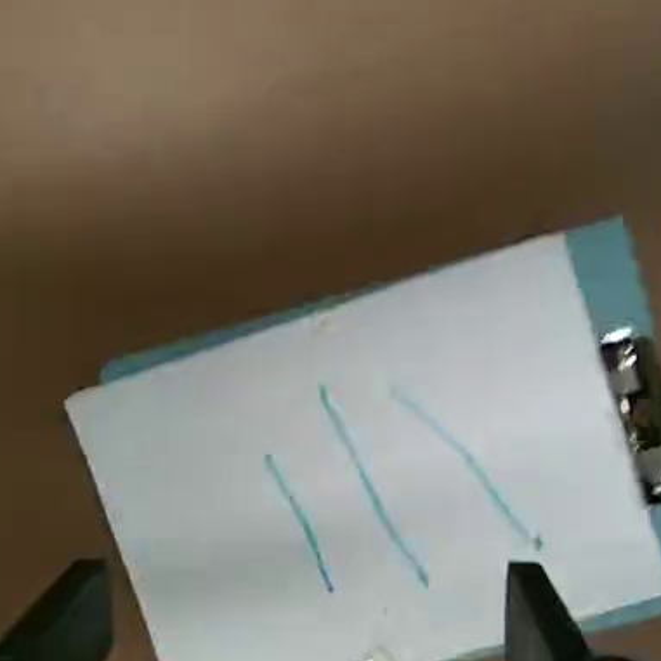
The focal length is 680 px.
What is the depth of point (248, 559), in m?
0.395
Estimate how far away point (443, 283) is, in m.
0.377
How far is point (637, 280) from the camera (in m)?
0.369
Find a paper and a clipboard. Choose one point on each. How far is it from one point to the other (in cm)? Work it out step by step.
Paper: at (323, 483), depth ~ 38.9 cm
Clipboard: at (601, 252), depth ~ 37.0 cm
Difference across the image ~ 20.1 cm
Depth difference = 38.9 - 37.0 = 1.9 cm
Straight-line distance = sqrt(difference across the image**2 + depth difference**2) = sqrt(20.1**2 + 1.9**2) = 20.2 cm
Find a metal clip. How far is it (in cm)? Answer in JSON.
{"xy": [651, 413], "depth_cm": 36.9}
